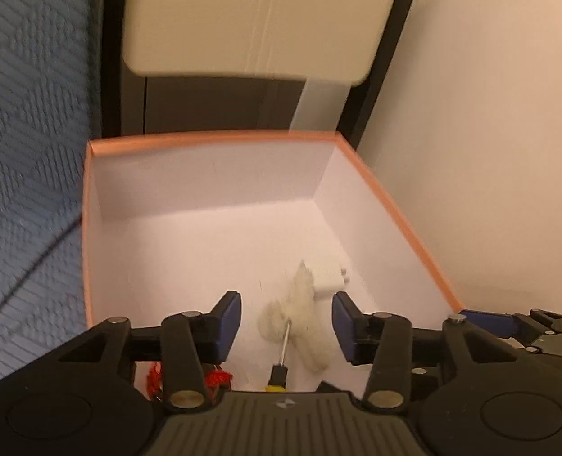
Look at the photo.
Input: How far into the scene is the spot at pixel [240, 113], counting from the camera? Roughly is fine. Say it as you would aloud.
Output: ninety centimetres
Input: Depth of the spot at pixel [76, 260] from the viewer? Roughly is fine. Say it as you would aloud.
Output: thirty-three centimetres
Input: Guess how far the spot at pixel [440, 21] is from the lens. Roughly is fine. Say it as you would aloud.
Output: forty-one centimetres
Input: Which one is more distant from the lens: the spot at pixel [342, 3] or the spot at pixel [429, 24]?
Output: the spot at pixel [429, 24]
Input: At what distance from the camera does the spot at pixel [383, 367] appear? Roughly is fine. Say it as you would aloud.
Output: seven centimetres
